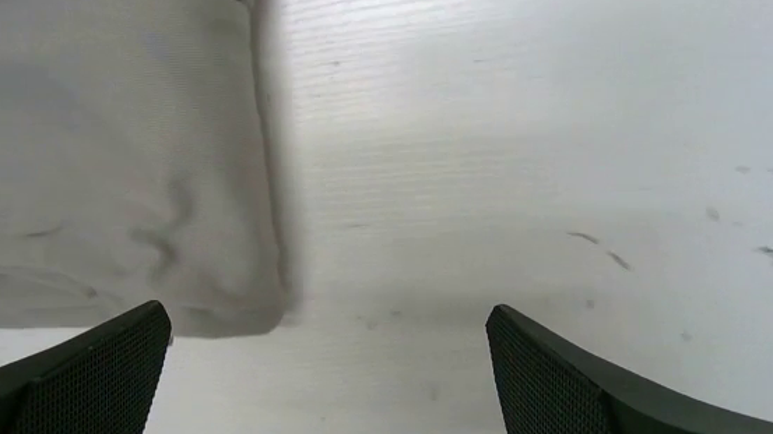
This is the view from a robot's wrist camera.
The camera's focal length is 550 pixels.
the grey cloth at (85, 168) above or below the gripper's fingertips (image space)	above
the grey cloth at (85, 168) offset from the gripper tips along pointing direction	100 millimeters
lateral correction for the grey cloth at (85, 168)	left
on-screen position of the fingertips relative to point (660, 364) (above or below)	above
